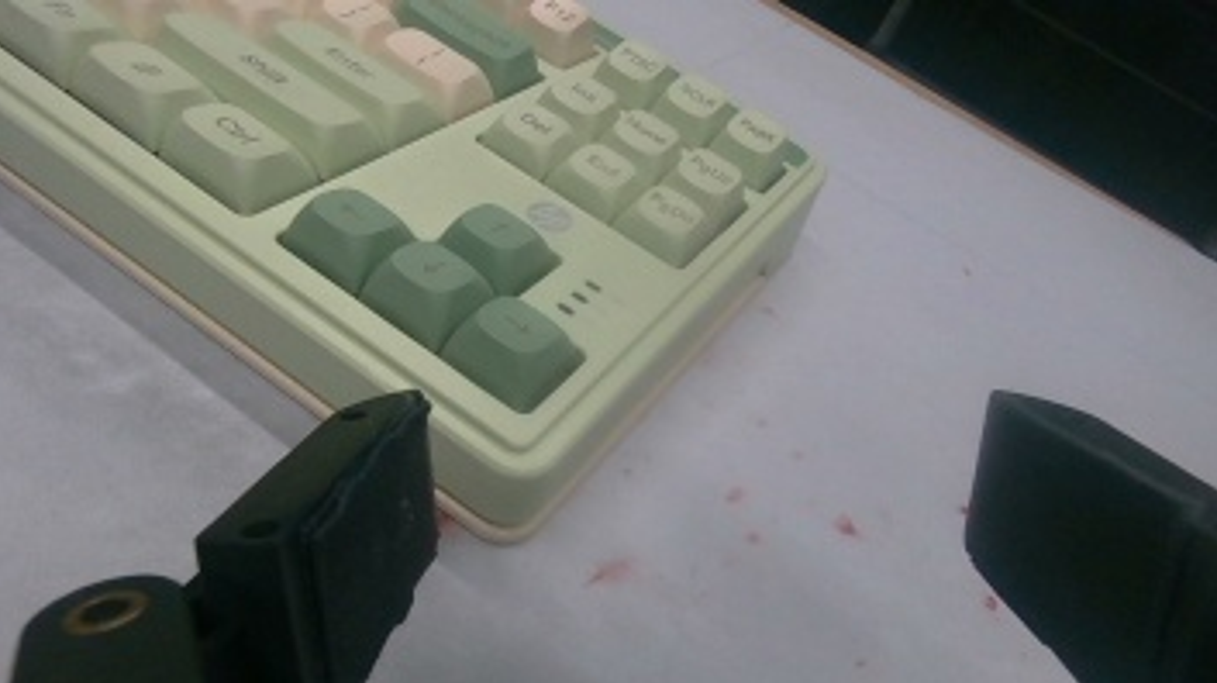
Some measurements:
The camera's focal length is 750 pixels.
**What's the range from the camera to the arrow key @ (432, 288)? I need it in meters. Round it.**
About 0.13 meters.

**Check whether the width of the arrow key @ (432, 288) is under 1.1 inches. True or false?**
True.

